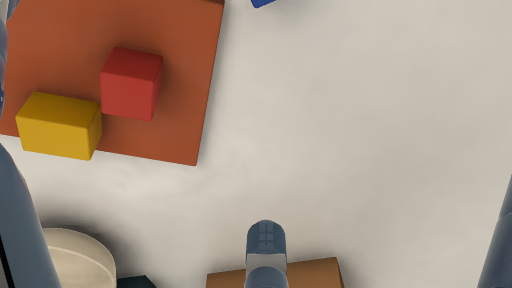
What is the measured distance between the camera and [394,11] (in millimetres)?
280

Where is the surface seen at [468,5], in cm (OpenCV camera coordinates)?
(14.7, -9.6, 27.6)

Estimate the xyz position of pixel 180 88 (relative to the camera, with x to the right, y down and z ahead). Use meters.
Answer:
(-0.059, -0.043, 0.313)

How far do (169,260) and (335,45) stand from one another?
346 millimetres

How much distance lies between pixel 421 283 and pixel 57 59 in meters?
0.503

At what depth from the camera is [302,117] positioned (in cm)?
34.6

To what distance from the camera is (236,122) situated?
351 millimetres

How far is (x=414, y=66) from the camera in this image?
31.0 cm

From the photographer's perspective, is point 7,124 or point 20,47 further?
point 7,124

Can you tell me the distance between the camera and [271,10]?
28.1 centimetres

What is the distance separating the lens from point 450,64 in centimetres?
30.8

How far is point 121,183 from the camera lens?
1.338 ft

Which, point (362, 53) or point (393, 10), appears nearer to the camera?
point (393, 10)

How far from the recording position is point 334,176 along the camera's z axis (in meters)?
0.395

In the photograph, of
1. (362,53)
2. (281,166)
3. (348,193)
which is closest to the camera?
(362,53)

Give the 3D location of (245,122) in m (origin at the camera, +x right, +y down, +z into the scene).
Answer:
(-0.009, -0.019, 0.351)

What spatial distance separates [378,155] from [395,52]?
0.109m

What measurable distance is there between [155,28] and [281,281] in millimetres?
199

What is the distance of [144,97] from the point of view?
0.275 meters

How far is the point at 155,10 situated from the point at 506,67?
26.6cm

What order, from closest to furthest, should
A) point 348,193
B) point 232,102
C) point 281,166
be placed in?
point 232,102 → point 281,166 → point 348,193

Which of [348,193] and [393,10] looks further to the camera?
[348,193]
